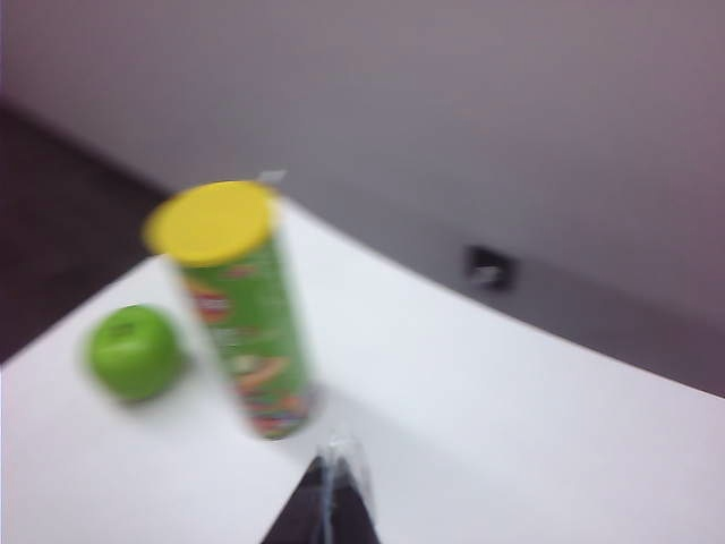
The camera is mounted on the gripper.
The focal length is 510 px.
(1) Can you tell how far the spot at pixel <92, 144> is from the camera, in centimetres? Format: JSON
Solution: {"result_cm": 215.4}
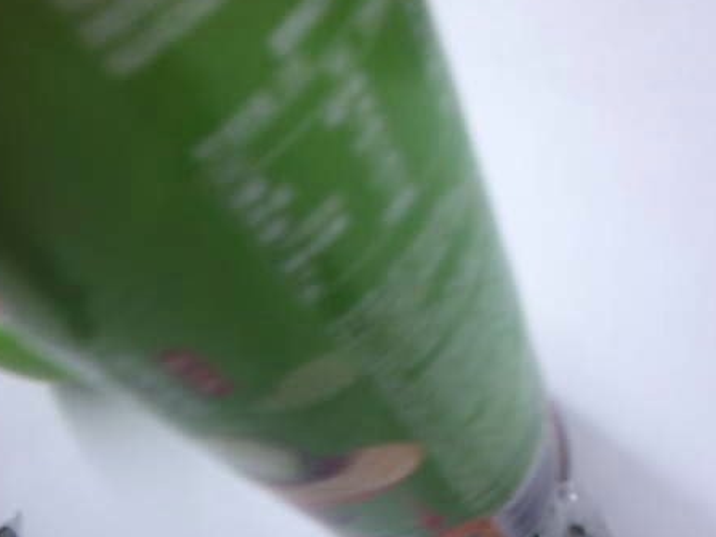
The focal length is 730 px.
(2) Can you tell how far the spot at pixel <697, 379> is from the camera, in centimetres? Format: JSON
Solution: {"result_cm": 19.5}
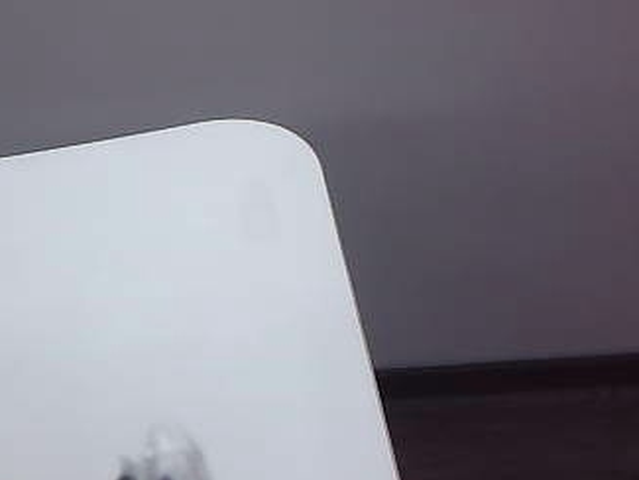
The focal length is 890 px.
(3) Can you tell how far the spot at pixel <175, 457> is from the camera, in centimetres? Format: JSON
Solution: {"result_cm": 33.0}
